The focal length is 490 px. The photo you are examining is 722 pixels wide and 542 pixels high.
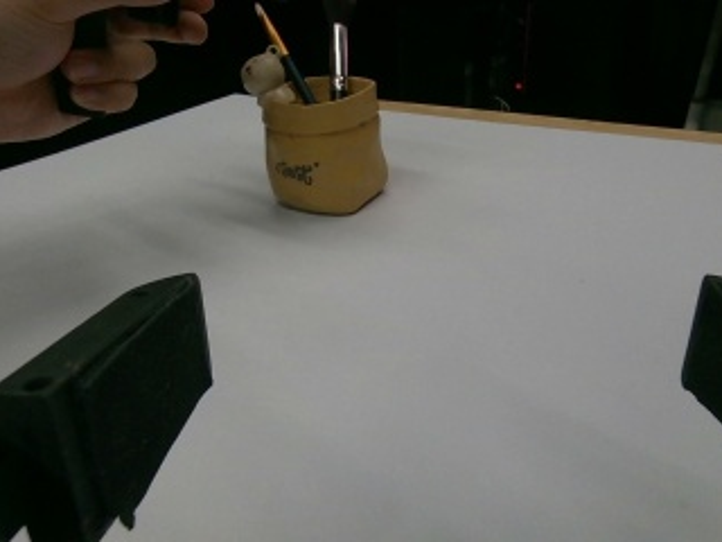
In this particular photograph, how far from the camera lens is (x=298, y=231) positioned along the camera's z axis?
0.33m

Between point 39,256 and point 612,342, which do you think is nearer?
point 612,342

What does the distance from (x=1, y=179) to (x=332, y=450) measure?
487 millimetres

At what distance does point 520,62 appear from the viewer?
1.91 meters

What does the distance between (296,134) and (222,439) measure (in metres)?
0.19

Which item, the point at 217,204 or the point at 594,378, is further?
the point at 217,204

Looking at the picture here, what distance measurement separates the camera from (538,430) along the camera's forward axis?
16.8 cm

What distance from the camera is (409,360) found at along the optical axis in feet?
0.68

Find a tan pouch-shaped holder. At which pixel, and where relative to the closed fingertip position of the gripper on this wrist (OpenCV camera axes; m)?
[326, 159], offset (-0.040, -0.078, 0.204)

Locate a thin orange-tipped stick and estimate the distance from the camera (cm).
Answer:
(283, 57), 31.6 cm

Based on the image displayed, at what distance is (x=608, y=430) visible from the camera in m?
0.16

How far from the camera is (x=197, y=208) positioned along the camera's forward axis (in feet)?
1.25

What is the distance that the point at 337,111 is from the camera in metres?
0.30

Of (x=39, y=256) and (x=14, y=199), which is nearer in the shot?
(x=39, y=256)

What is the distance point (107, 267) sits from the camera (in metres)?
0.32

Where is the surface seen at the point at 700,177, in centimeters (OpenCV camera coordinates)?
(22.9, -6.3, 31.1)

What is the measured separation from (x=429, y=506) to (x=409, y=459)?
0.74 inches

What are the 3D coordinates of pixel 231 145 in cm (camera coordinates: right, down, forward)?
(-12.9, -12.7, 50.6)

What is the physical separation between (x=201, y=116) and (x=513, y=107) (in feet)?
5.37
